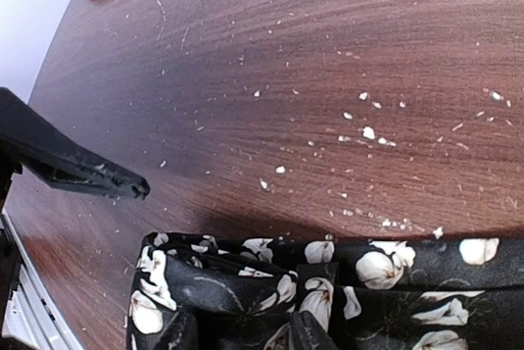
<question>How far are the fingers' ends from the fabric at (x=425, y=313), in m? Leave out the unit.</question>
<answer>0.055</answer>
